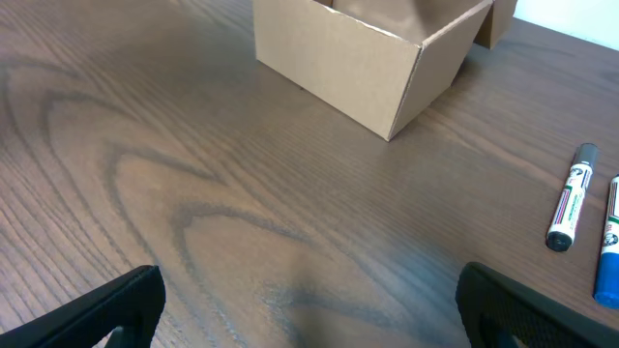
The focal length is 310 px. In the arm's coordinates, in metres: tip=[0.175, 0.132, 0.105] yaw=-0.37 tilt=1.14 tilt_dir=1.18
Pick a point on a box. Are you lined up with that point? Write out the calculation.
Box: pixel (370, 52)
Spot straight below the gripper: below the image
Error right in the image ≈ 0.053 m
Error up in the image ≈ 0.211 m
Image right, in the arm's axes = (cos(yaw), sin(yaw)) = (cos(-0.37), sin(-0.37)) = (0.932, -0.362)
Image up, in the arm's axes = (-sin(yaw), cos(yaw)) = (0.362, 0.932)
Move = error right × image right + error up × image up = 0.053 × (0.932, -0.362) + 0.211 × (0.362, 0.932) = (0.126, 0.177) m
Goal = tip + move = (0.175, 0.132) + (0.126, 0.177) = (0.301, 0.309) m
Distance to move = √(0.126² + 0.177²) = 0.217 m
Lined up (within 0.02 m)? 0.217 ≥ 0.02, so no
